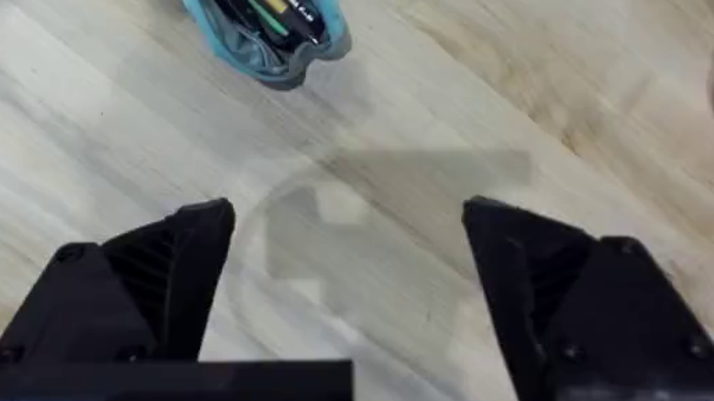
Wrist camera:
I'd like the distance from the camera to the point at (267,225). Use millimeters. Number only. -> 414
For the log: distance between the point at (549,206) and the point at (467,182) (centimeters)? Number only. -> 7.1
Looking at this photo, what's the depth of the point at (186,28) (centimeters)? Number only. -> 39.5
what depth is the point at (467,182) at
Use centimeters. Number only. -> 41.9
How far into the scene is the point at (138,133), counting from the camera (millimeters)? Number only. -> 401
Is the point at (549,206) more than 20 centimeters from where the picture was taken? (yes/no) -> Yes
